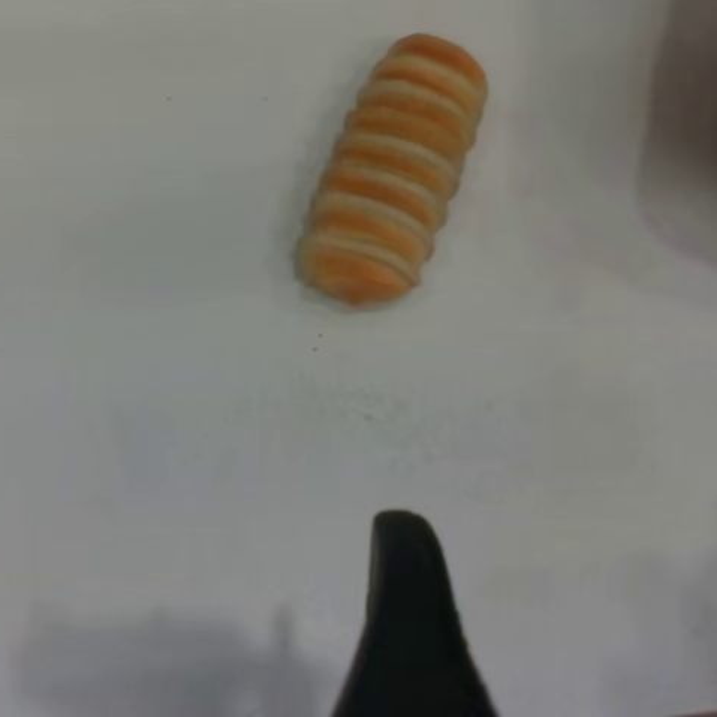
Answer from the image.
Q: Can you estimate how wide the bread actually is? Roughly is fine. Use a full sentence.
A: For the bread, the width is 66 mm.
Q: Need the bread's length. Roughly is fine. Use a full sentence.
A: The overall length of the bread works out to 148 mm.
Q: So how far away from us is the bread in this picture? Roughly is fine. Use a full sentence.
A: The estimated depth of the bread from the camera is 447 mm.
